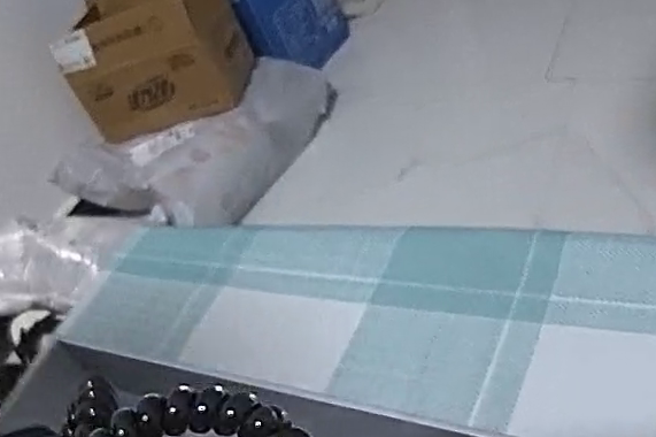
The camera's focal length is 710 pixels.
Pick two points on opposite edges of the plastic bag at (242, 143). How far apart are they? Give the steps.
True size: about 41.3 cm
Opposite edges: (112, 207), (331, 101)
Apparent size = sqrt((331 - 112)^2 + (207 - 101)^2) = 243 px
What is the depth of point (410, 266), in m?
0.283
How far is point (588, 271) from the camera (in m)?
0.246
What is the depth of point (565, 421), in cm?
21.1
